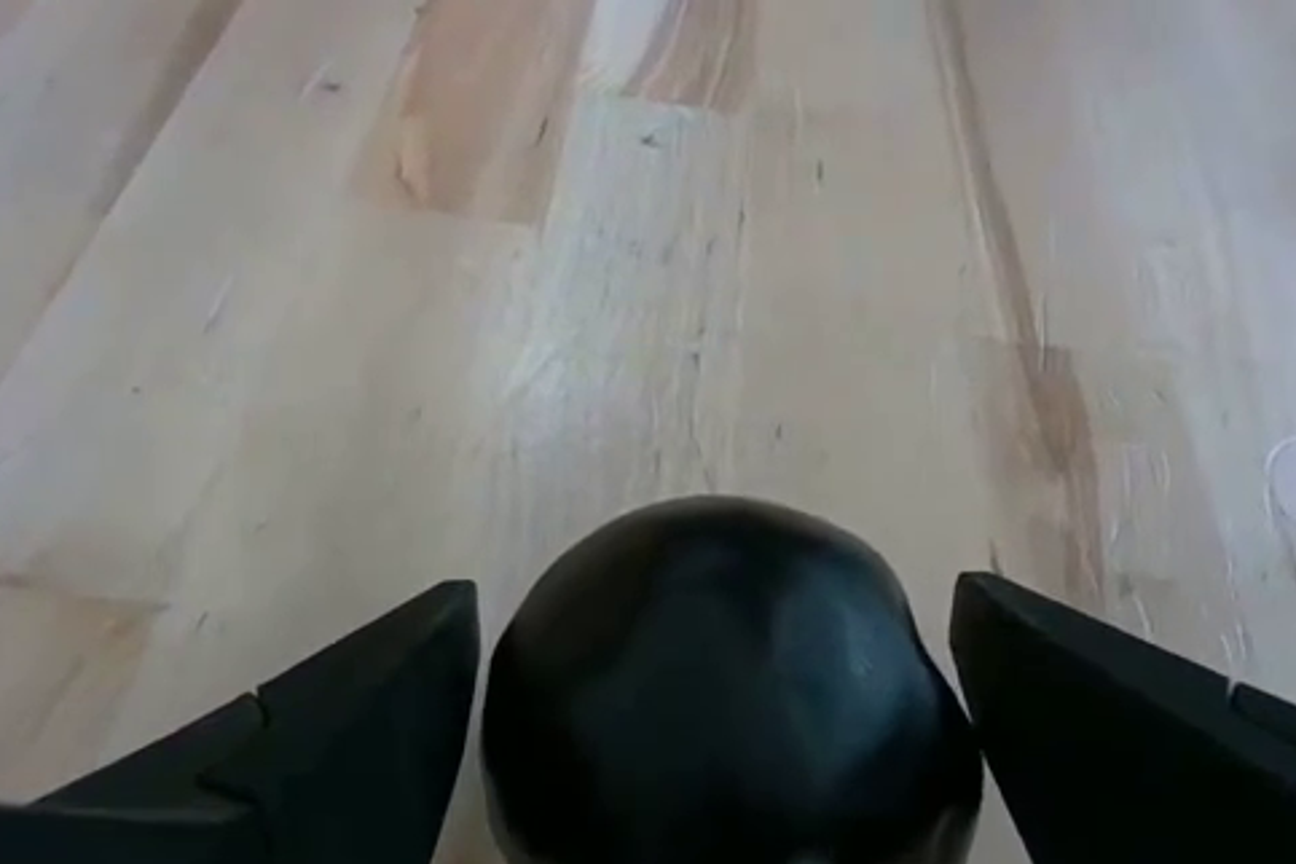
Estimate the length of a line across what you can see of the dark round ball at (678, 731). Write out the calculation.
Actual size: about 5.2 cm
Endpoints: (484, 731), (969, 731)
Size in the image = 969 - 484 = 485 px
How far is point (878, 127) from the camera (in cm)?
21.2
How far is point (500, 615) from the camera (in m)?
0.135
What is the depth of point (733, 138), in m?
0.205
